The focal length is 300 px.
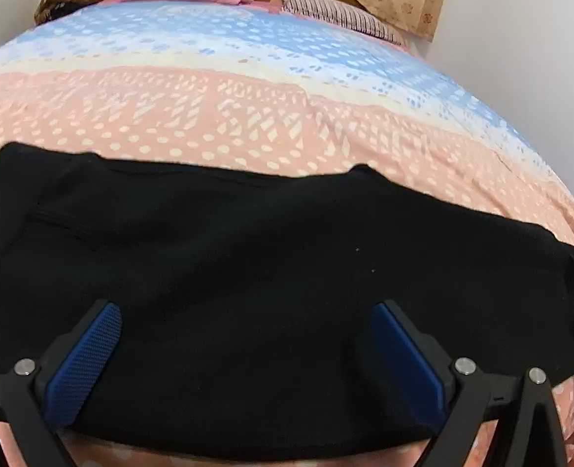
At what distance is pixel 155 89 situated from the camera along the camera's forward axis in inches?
10.84

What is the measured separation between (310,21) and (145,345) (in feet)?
4.310

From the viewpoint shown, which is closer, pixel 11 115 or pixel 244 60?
pixel 11 115

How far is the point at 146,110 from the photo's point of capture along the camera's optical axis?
0.240m

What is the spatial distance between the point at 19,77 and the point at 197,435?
1.487ft

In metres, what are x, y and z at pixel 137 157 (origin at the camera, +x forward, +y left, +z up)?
(0.191, 0.105, 0.054)

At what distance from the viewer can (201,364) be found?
3.98 inches

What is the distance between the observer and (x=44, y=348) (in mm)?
81

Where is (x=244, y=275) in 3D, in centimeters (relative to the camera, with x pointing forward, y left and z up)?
(13.2, 1.9, -1.9)

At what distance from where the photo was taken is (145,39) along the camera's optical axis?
15.83 inches

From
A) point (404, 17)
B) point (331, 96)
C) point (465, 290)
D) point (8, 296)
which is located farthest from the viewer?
point (404, 17)

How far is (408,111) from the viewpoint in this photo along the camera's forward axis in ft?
1.387

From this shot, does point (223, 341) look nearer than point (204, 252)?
Yes

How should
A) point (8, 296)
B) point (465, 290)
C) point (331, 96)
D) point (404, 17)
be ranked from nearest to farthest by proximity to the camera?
1. point (8, 296)
2. point (465, 290)
3. point (331, 96)
4. point (404, 17)

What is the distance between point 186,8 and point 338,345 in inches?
41.95

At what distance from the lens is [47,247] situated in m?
0.107

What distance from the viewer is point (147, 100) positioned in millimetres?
255

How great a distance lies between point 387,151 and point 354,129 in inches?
1.84

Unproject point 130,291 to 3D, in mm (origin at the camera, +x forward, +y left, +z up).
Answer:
(111, 63, -25)

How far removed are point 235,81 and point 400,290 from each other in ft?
0.982

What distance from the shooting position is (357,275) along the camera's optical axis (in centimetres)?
15.0

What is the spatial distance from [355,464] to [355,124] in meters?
0.314
